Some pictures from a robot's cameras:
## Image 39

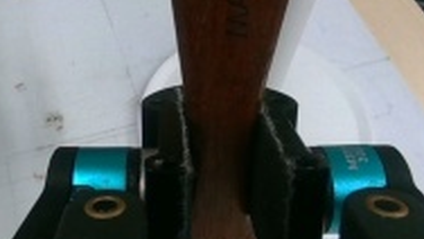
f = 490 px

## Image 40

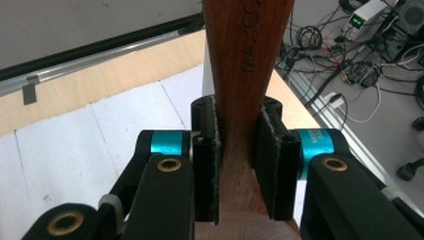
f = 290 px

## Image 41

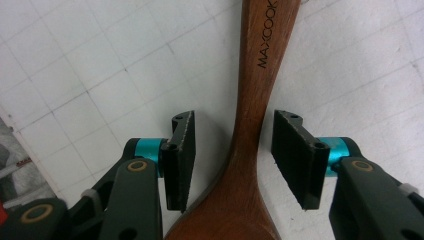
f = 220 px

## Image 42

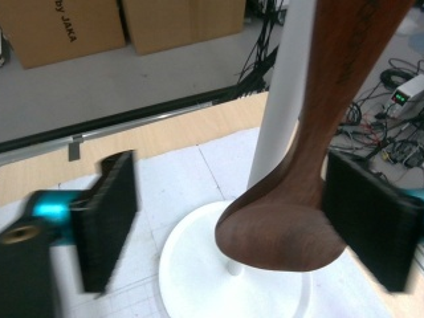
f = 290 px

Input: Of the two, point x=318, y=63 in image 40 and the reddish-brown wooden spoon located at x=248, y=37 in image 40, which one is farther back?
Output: Point x=318, y=63 in image 40
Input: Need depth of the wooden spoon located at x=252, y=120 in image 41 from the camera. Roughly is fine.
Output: Approx. 9 centimeters
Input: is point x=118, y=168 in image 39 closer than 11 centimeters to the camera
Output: Yes
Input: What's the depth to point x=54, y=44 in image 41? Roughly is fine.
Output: Approx. 10 centimeters
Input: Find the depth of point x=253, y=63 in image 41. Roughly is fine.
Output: Approx. 9 centimeters
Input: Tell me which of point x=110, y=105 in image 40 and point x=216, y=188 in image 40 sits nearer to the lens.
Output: Point x=216, y=188 in image 40
